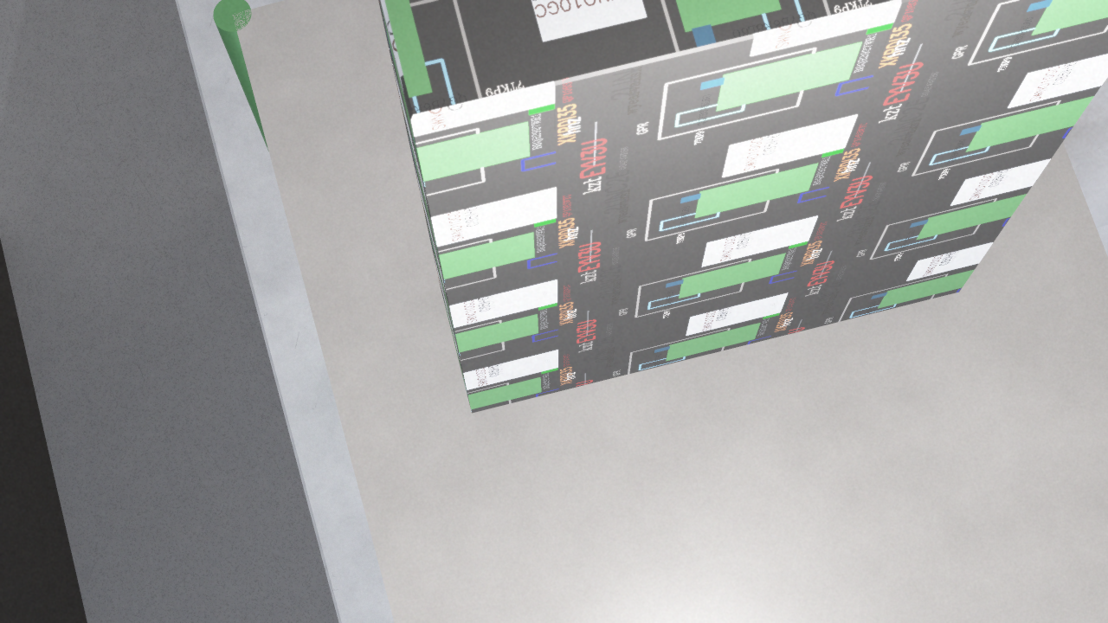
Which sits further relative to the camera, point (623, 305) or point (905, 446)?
point (905, 446)

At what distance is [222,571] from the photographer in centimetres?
206.9

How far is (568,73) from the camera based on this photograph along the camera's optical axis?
0.454m

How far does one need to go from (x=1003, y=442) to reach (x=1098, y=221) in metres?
0.648

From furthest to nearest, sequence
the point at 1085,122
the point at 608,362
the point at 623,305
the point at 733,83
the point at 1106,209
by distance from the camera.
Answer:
the point at 1106,209 → the point at 1085,122 → the point at 608,362 → the point at 623,305 → the point at 733,83

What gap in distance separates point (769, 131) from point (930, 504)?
0.261m

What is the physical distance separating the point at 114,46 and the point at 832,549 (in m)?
1.681

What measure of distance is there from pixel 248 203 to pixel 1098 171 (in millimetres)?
586

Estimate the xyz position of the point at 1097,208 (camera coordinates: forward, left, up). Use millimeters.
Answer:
(1310, -372, 71)

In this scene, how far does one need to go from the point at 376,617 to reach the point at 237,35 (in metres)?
0.588

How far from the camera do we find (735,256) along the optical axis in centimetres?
63.0

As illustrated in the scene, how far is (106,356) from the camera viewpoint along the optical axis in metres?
2.137

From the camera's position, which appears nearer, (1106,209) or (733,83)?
(733,83)

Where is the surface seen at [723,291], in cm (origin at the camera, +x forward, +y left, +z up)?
(66.8, -5.9, 0.7)

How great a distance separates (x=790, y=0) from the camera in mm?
459

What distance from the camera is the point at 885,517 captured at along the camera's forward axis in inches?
28.91

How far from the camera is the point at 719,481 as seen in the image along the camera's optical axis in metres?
0.739

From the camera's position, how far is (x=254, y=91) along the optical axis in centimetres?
78.5

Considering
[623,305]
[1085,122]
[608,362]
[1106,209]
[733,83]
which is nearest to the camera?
[733,83]

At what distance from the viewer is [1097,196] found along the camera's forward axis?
1.282 meters

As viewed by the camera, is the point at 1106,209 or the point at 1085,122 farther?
the point at 1106,209

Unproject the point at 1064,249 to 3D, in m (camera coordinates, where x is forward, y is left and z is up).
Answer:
(0.764, -0.204, 0.025)

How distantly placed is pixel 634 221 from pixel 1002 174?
0.132 metres
